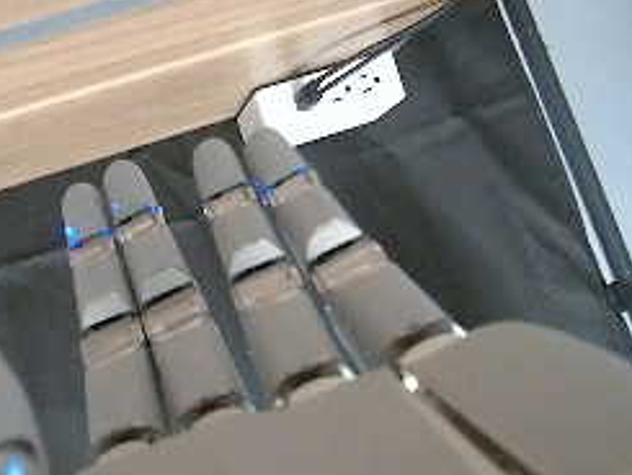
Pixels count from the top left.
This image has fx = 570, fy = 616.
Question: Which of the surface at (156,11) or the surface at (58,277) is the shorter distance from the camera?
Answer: The surface at (156,11)

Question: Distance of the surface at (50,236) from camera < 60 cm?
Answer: Yes

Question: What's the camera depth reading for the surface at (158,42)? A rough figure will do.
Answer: 37 cm

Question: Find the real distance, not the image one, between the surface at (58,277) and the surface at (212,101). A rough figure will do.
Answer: 21 cm

